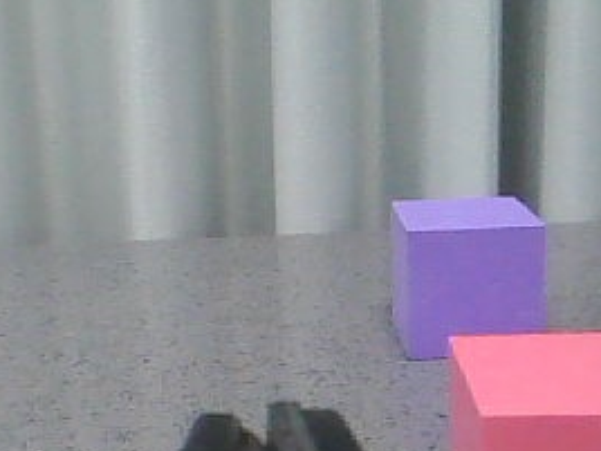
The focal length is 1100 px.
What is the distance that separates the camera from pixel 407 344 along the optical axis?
496mm

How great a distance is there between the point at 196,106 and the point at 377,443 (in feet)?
1.198

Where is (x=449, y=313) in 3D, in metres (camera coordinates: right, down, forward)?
(0.066, 0.039, 0.491)

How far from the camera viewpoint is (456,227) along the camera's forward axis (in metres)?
0.482

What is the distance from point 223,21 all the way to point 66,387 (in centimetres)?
32.6

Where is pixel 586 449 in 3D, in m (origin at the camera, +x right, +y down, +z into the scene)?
(0.074, 0.058, 0.289)

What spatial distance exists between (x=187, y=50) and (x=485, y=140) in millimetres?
203

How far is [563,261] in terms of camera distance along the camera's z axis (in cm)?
64.4

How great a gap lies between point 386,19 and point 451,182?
0.116 metres

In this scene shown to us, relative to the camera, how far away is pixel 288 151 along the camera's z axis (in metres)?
0.719

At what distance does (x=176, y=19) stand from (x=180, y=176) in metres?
0.102

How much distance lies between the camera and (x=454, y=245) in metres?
0.482

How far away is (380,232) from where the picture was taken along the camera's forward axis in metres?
0.729

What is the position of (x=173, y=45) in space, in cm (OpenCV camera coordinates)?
(-8.2, -11.5, 70.6)

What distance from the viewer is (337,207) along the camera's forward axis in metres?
0.737

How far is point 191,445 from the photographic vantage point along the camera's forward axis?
110 mm

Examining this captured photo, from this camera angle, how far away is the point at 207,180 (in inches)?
29.22

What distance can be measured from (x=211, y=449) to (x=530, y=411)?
0.642 ft
